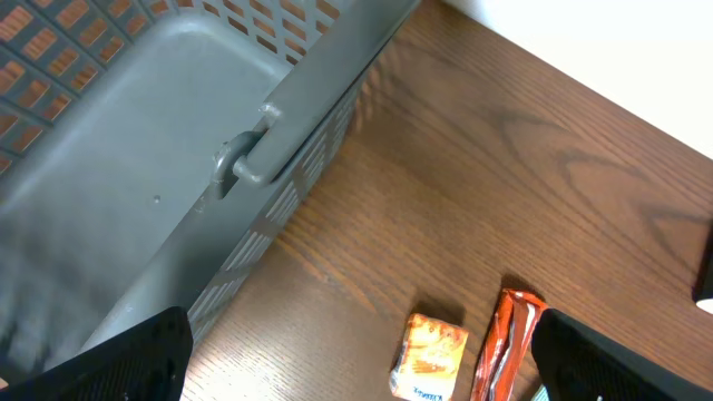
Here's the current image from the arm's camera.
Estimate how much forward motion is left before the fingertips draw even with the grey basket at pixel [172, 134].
Approximately 25.6cm
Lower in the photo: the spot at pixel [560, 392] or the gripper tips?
The spot at pixel [560, 392]
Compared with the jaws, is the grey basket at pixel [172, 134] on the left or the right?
Left
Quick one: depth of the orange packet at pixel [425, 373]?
Approximately 32.1cm
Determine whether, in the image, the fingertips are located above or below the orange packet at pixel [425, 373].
Above
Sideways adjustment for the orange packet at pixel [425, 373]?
5.9cm right
